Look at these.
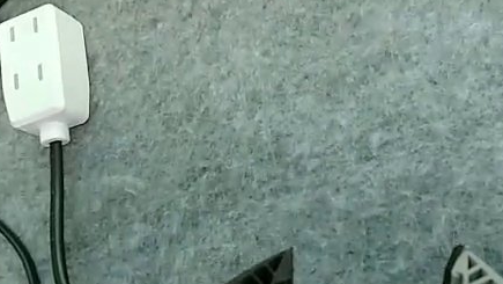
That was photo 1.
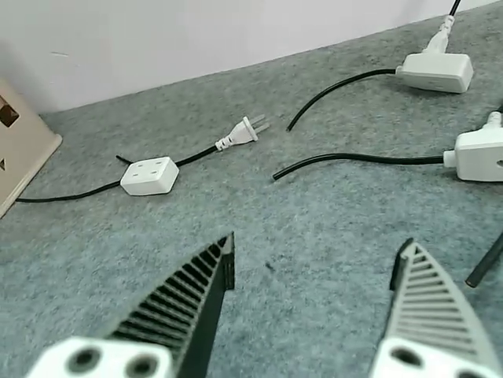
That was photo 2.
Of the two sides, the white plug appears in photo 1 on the left.
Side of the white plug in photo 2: right.
